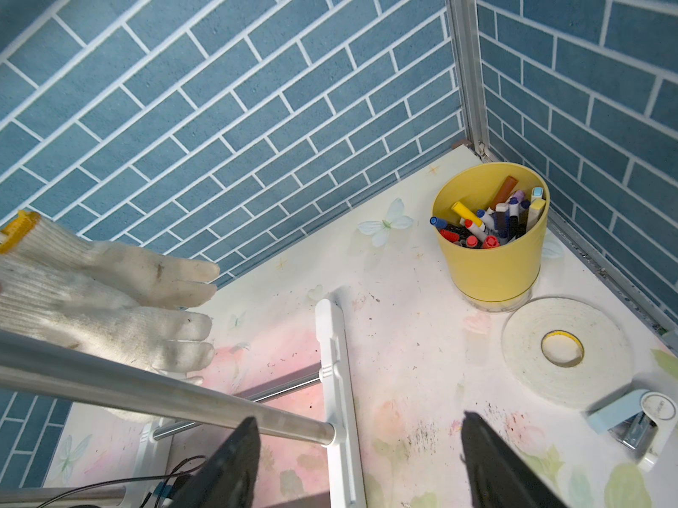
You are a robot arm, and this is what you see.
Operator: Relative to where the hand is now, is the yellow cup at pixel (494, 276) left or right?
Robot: right
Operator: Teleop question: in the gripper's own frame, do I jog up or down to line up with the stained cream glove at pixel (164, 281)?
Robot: down
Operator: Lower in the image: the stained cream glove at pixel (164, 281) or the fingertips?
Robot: the fingertips
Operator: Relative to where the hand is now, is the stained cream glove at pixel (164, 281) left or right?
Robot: left
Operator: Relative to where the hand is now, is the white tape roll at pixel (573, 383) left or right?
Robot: right
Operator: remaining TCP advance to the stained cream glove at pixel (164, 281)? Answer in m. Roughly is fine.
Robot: 0.14 meters
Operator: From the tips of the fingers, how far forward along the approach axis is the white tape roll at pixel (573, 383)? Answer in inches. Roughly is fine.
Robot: 7 inches
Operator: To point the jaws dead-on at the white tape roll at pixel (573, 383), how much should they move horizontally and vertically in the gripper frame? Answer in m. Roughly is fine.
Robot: right by 0.24 meters and down by 0.17 meters
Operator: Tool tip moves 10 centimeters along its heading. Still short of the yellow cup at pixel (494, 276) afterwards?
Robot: yes
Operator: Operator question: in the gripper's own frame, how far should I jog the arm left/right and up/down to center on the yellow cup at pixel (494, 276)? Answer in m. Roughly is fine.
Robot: right by 0.16 meters and down by 0.07 meters
